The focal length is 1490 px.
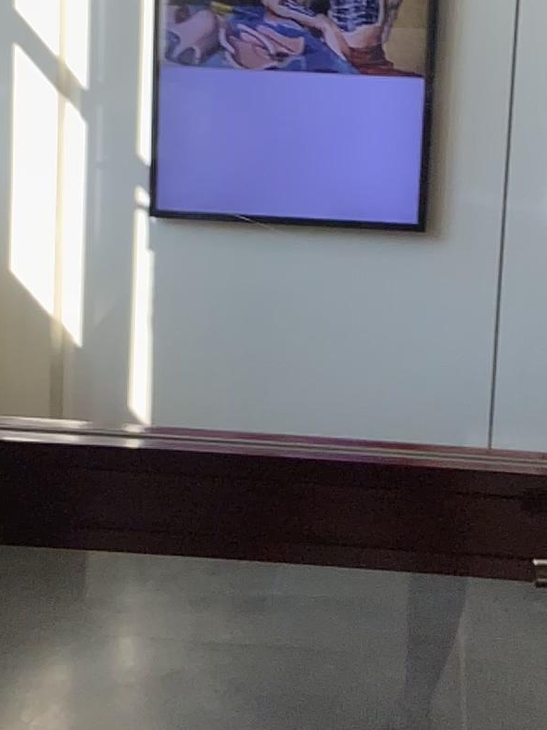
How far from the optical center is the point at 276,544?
1250 mm

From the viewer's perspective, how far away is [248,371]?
158 inches

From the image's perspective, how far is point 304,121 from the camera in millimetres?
3780

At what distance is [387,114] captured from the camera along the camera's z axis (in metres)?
3.78

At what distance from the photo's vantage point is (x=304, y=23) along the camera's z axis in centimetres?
378

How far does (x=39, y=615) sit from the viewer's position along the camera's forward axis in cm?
351

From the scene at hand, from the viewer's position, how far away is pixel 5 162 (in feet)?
12.9
